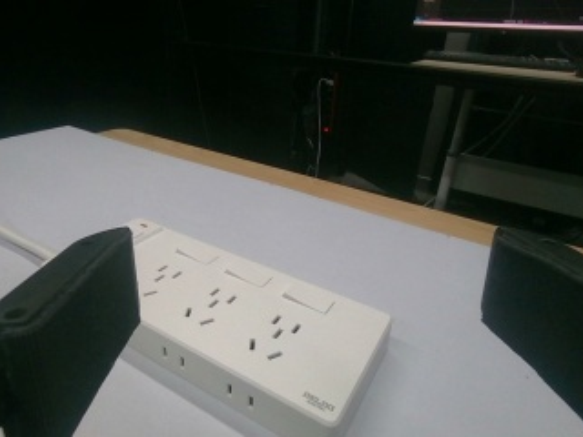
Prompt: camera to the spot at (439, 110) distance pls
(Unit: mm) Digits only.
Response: 1776

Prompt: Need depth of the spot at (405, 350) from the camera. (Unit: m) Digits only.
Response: 0.24

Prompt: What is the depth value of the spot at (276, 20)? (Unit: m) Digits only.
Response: 1.55

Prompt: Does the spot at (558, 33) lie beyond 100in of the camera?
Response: No

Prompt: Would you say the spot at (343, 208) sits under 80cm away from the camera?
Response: Yes

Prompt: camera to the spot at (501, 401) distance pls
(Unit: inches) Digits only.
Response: 9

